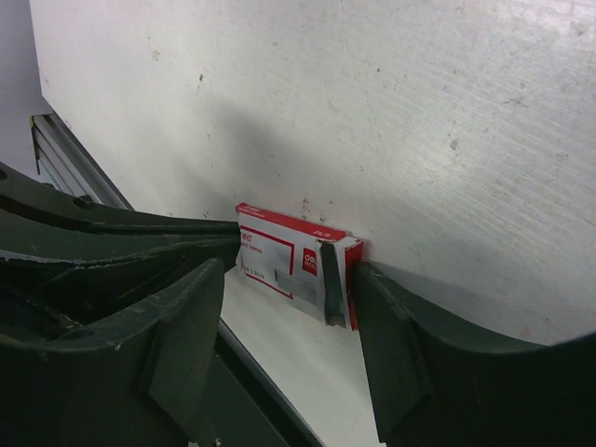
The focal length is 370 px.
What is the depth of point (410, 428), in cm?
8.1
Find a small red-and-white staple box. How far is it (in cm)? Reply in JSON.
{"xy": [280, 250], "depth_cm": 16.7}
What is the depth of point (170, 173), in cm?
25.1
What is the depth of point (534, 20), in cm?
9.1
